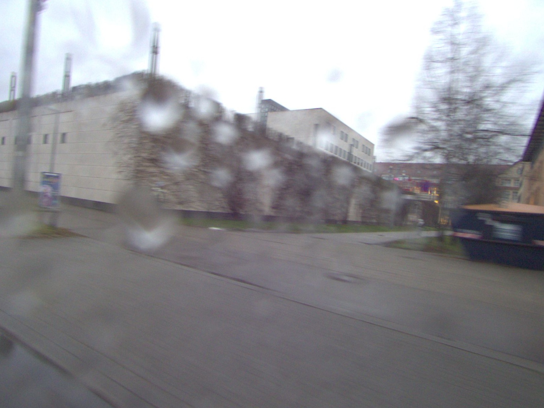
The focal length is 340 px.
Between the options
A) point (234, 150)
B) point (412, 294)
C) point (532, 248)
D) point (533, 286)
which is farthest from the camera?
point (234, 150)

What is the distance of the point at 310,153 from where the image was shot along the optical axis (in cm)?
3084

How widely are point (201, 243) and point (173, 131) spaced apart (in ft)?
32.1

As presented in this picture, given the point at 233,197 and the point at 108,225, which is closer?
the point at 108,225

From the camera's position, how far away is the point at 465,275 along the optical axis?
8.31 meters

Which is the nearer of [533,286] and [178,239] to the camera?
[533,286]

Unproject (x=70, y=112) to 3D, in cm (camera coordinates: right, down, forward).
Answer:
(-1175, -513, 1948)

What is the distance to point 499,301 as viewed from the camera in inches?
233

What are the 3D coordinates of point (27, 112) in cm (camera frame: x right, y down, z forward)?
(-618, -224, 842)

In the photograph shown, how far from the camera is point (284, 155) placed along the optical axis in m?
26.3

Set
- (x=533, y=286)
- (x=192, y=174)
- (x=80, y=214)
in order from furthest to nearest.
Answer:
(x=192, y=174)
(x=80, y=214)
(x=533, y=286)

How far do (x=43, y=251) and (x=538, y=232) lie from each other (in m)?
13.9

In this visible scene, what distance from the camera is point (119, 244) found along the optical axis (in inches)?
308

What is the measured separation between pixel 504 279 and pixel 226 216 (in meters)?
15.6

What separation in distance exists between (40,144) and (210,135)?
11.7 m

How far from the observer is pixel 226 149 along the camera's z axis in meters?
20.7

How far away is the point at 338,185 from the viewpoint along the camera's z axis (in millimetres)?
35582

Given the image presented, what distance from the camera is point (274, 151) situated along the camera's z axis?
82.6 ft

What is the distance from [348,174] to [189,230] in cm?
2826

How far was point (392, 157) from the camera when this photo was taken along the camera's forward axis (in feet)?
62.7

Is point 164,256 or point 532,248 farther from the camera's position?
point 532,248

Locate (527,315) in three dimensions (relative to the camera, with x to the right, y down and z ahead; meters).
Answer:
(3.96, 1.65, 5.24)

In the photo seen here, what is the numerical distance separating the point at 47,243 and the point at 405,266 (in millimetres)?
8423
